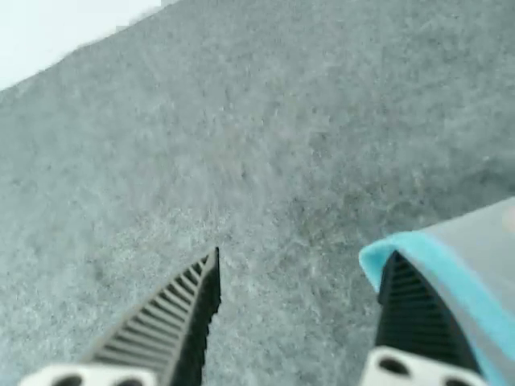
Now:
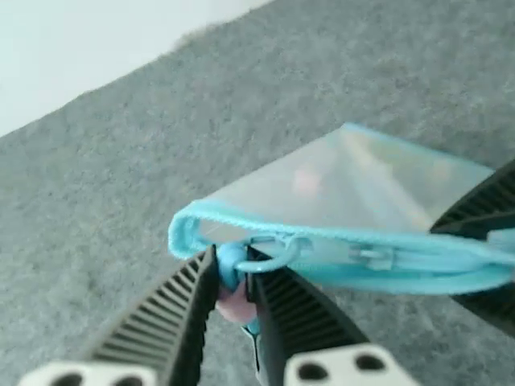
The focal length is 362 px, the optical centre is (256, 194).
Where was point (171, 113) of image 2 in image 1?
[181, 78]
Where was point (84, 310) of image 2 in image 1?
[92, 302]
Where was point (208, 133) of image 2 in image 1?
[224, 105]
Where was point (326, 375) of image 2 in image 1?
on the gripper
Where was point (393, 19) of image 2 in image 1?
out of view
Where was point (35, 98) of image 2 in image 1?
[24, 55]
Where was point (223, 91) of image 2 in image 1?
[241, 53]
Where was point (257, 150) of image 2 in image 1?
[281, 130]
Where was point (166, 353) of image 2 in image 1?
on the gripper
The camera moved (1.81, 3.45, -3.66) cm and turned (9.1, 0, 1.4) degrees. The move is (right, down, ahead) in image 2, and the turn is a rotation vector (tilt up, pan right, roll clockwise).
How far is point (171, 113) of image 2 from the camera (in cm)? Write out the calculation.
In image 1: (181, 78)
Lens distortion: small
With the camera's turn undone = (181, 78) rotated by (-9.1, 0, -1.4) degrees = (182, 141)
Parallax in y = 141 − 113 = 28 px
Pixels from centre = 141 − 194 = -53 px
Depth = (focal length × move down − pixels from centre × move ahead) / parallax = (362 × 3.45 − (-53) × (-3.66)) / 28 = (1248.9 − 193.98) / 28 = 1054.92 / 28 = 37.7 cm
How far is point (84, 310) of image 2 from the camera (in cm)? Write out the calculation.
In image 1: (92, 302)
Lens distortion: small
With the camera's turn undone = (92, 302) rotated by (-9.1, 0, -1.4) degrees = (85, 373)
Parallax in y = 373 − 310 = 63 px
Pixels from centre = 373 − 194 = 179 px
Depth = (focal length × move down − pixels from centre × move ahead) / parallax = (362 × 3.45 − 179 × (-3.66)) / 63 = (1248.9 − (-655.14)) / 63 = 1904.04 / 63 = 30.2 cm
